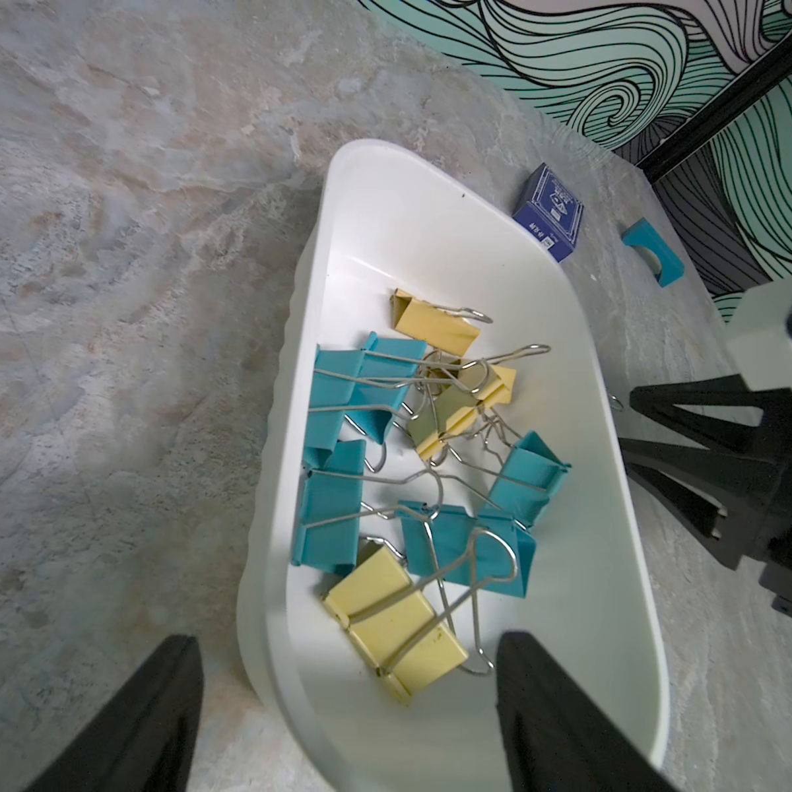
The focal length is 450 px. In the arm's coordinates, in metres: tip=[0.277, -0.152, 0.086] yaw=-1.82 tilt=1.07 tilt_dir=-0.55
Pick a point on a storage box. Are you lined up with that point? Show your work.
Storage box: pixel (409, 226)
Where the gripper would land if lowered vertically: (241, 664)
Gap right in the picture ≈ 0.066 m
Gap up in the picture ≈ 0.214 m
Picture right, in the arm's axes = (cos(yaw), sin(yaw)) = (cos(-1.82), sin(-1.82)) = (-0.247, -0.969)
Picture up, in the arm's axes = (-sin(yaw), cos(yaw)) = (0.969, -0.247)
Move = gap right × picture right + gap up × picture up = 0.066 × (-0.247, -0.969) + 0.214 × (0.969, -0.247) = (0.191, -0.117) m
Goal = tip + move = (0.277, -0.152) + (0.191, -0.117) = (0.468, -0.269) m
Length of the move = √(0.191² + (-0.117)²) = 0.224 m
Lined up (within 0.02 m)? 0.224 ≥ 0.02, so no
